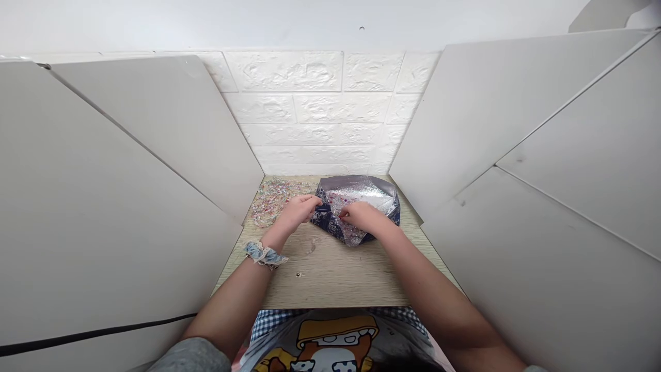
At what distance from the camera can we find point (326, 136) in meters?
0.401

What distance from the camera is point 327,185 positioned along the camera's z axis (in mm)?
461

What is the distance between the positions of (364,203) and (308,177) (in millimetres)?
246

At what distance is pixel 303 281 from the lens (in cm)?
28.4

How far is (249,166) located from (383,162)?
0.371 meters

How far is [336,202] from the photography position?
16.67 inches

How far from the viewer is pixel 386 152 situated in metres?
0.451

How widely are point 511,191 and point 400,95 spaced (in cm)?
28.9

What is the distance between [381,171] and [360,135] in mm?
172

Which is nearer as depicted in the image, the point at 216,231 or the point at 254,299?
the point at 254,299

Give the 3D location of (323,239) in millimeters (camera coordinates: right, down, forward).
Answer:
(-10, 146, 343)

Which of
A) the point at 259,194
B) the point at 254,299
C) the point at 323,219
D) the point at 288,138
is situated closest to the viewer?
the point at 254,299

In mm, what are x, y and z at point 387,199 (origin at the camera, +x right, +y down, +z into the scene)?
(156, 44, 435)

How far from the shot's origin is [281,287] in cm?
27.7

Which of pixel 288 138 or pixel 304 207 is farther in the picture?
pixel 288 138

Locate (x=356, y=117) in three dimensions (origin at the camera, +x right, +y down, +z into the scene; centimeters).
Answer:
(6.2, -20.1, 36.0)

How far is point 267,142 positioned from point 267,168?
113 mm

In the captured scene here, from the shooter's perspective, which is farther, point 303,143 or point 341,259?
point 303,143

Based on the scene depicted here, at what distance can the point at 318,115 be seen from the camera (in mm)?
356

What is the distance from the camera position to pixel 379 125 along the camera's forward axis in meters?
0.382

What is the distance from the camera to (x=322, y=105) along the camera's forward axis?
33.9 cm

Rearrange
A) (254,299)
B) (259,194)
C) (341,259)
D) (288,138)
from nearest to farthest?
(254,299)
(341,259)
(288,138)
(259,194)

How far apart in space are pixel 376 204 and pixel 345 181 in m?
0.114
